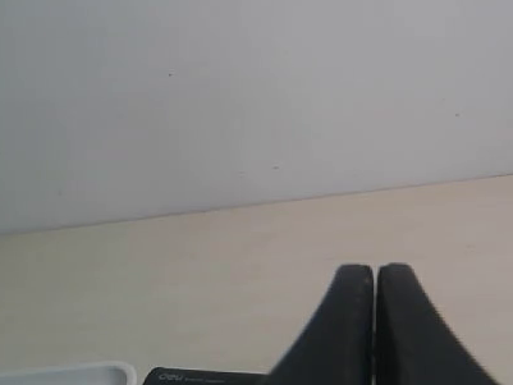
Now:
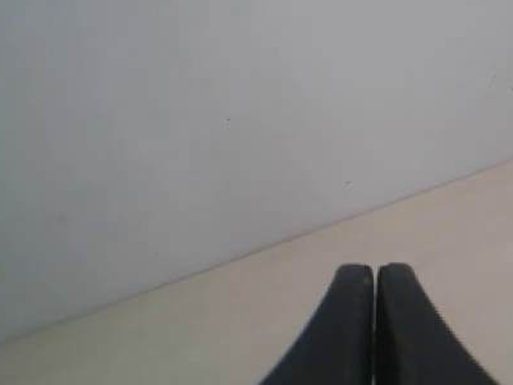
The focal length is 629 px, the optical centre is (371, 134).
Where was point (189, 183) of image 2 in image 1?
[111, 130]
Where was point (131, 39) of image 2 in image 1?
out of view
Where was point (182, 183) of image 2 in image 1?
[103, 128]
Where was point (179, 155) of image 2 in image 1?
[107, 99]
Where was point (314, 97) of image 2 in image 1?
[261, 75]
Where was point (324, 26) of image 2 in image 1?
[289, 7]
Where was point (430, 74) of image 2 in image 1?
[381, 81]
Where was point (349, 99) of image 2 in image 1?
[297, 85]
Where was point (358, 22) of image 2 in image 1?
[325, 13]
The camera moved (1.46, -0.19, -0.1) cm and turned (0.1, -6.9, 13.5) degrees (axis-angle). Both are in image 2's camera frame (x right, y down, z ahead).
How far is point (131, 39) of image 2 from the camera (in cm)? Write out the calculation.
Match in image 1: out of view, so can't triangulate
Estimated depth ~ 62.3 cm
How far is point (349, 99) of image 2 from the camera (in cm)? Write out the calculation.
Match in image 1: (297, 85)
Lens distortion: small
Corrected for the turn = (297, 85) rotated by (-0.1, 6.9, -13.5) degrees = (363, 96)
Disparity in x = 363 - 349 = 14 px
Pixels from centre = 363 - 371 = -8 px
Depth = (focal length * move right - pixels from centre * move ahead) / disparity = (629 * 1.46 - (-8) * (-0.1)) / 14 = (918.34 - 0.8) / 14 = 917.54 / 14 = 65.5 cm
